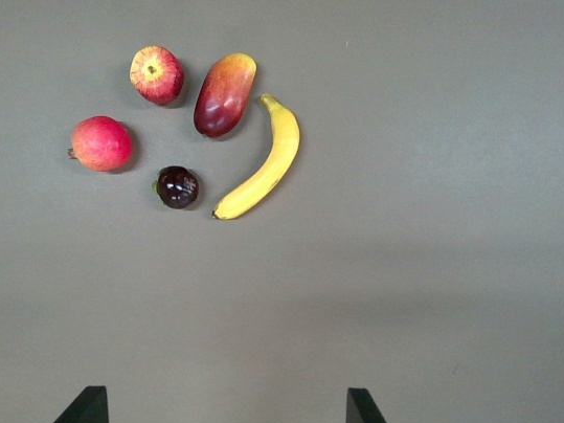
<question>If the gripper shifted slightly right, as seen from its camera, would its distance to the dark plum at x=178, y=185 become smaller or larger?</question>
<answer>larger</answer>
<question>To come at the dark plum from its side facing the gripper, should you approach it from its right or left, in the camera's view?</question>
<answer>right</answer>
